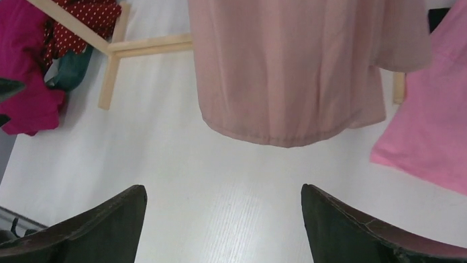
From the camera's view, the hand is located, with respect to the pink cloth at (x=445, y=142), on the left.
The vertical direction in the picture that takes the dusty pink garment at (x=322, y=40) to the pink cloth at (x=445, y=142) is down.
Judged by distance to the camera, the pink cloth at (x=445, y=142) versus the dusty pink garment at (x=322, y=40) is farther.
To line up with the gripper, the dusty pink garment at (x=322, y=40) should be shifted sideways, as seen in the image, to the left.
